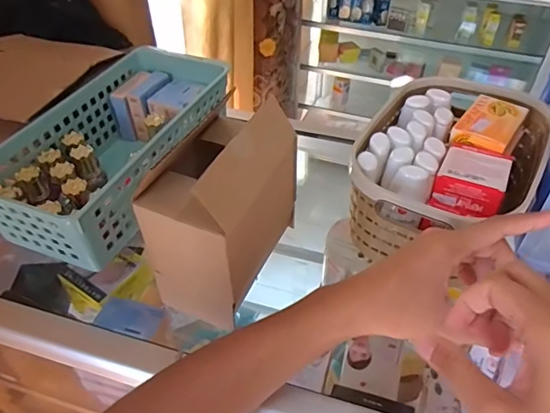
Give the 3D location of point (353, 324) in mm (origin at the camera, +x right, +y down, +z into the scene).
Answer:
(54, 80, 300)

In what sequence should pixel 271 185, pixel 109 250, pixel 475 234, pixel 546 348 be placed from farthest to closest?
1. pixel 109 250
2. pixel 271 185
3. pixel 475 234
4. pixel 546 348

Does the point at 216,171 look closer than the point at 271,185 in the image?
Yes

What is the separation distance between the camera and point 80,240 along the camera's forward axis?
0.40 m

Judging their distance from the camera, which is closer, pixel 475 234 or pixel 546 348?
pixel 546 348

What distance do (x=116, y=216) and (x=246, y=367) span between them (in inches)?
8.27

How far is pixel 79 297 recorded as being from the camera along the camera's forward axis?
63.7 centimetres

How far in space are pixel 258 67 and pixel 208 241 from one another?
4.053 feet

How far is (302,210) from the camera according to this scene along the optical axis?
1.10m

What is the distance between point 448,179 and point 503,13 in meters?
1.45

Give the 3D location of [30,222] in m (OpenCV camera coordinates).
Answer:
(-0.216, 0.015, 0.406)

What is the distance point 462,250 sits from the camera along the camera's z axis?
0.28 metres

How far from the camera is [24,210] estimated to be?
1.314 ft

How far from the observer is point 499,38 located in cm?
157.7

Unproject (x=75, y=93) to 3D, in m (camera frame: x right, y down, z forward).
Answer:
(-0.221, -0.124, 0.512)

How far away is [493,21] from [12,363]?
1702 mm

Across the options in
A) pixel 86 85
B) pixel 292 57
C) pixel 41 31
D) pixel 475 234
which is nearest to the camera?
pixel 475 234

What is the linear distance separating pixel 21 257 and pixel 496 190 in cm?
71.4

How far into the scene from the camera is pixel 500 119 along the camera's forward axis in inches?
17.02

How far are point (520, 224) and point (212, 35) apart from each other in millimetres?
1068

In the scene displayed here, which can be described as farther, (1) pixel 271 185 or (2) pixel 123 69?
(2) pixel 123 69

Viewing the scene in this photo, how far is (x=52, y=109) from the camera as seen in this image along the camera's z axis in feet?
1.60

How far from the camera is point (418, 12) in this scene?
5.267 ft
